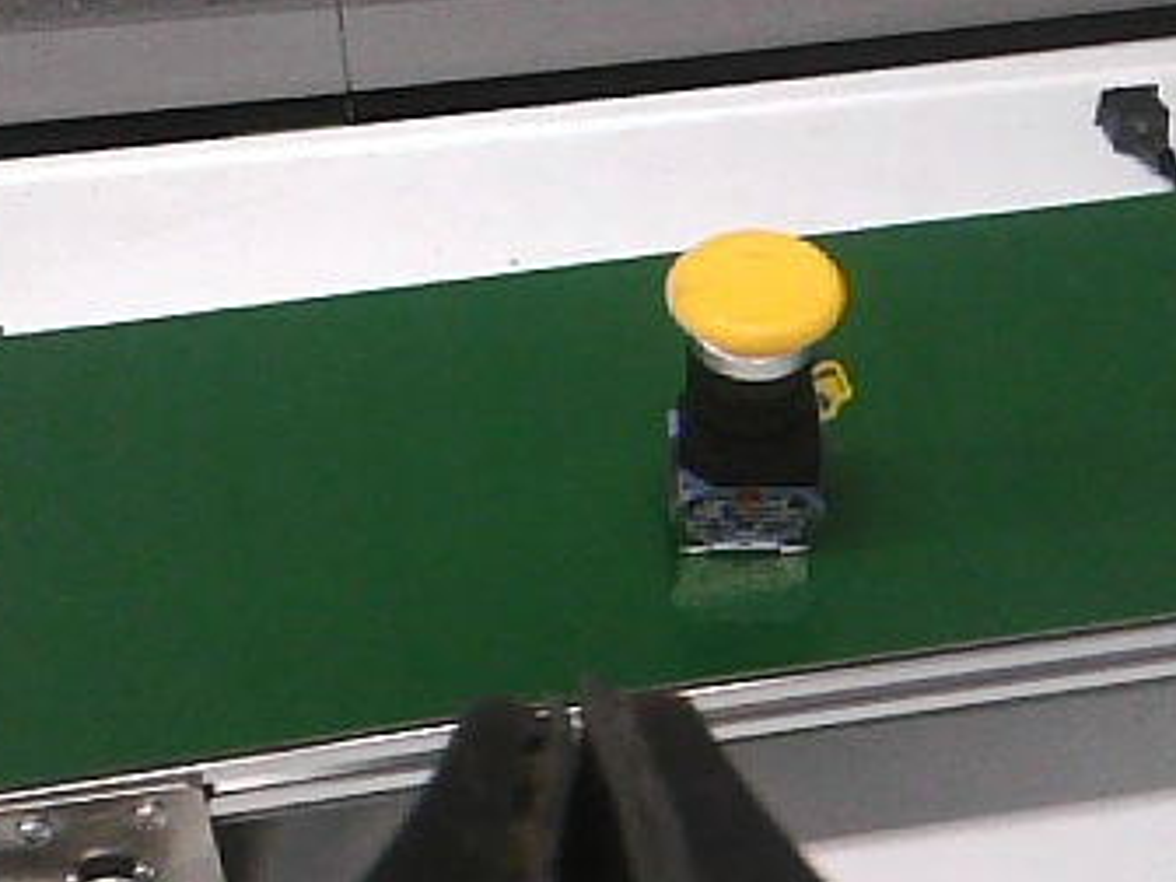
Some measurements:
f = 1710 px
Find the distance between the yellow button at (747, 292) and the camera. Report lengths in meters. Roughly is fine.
0.38m.
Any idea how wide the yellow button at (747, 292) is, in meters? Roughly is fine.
0.04m.
